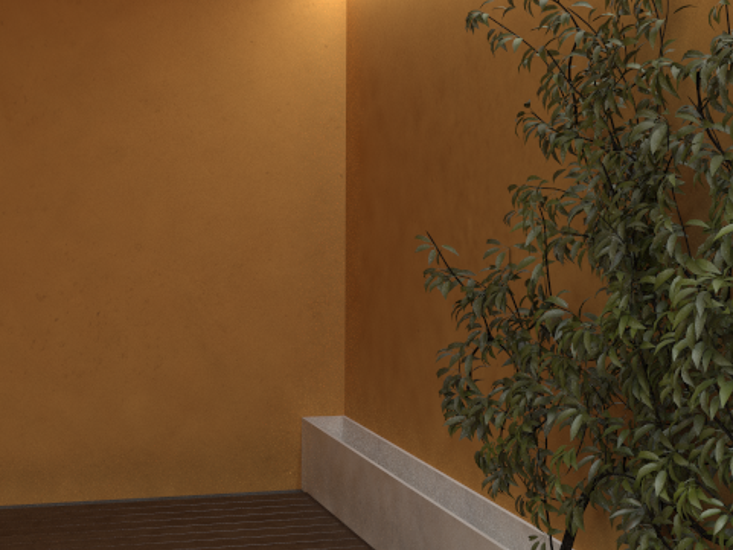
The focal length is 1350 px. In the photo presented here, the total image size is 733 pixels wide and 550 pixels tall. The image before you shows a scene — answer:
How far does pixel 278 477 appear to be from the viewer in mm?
7605

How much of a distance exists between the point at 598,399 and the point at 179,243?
3.44 m

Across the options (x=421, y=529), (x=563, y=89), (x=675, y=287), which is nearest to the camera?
(x=675, y=287)

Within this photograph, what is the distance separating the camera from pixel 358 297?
24.3 ft

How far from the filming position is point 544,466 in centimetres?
475

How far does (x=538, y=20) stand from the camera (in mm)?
5233

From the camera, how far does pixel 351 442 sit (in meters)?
7.53

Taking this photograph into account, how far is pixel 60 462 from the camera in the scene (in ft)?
23.7

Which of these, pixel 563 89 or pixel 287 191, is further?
pixel 287 191

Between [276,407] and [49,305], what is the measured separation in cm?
139

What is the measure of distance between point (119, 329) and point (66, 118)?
3.86 feet

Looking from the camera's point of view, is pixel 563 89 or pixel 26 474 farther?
pixel 26 474

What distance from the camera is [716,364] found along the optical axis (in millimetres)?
3675

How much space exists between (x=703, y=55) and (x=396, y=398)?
11.0 ft

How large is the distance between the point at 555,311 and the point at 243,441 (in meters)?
3.81

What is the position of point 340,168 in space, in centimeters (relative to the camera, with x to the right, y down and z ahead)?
(-15, -60, 759)

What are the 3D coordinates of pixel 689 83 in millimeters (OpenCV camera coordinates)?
(1002, -599, 4253)

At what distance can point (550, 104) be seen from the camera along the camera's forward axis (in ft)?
15.5

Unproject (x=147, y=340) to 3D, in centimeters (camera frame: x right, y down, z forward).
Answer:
(-119, 36, 731)

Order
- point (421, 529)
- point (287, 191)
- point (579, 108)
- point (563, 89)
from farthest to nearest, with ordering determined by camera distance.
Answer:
point (287, 191), point (421, 529), point (579, 108), point (563, 89)

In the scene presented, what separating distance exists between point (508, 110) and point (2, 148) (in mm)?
2891

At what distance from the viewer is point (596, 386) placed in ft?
14.6

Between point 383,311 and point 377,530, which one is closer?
point 377,530
